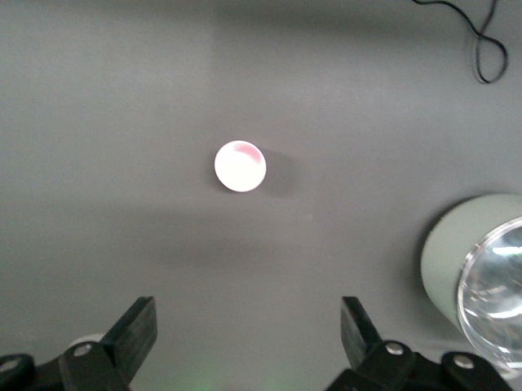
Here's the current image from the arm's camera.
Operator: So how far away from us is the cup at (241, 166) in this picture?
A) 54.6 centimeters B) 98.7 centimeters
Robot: A)
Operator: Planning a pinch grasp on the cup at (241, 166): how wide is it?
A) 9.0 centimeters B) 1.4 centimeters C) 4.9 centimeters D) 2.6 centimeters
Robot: A)
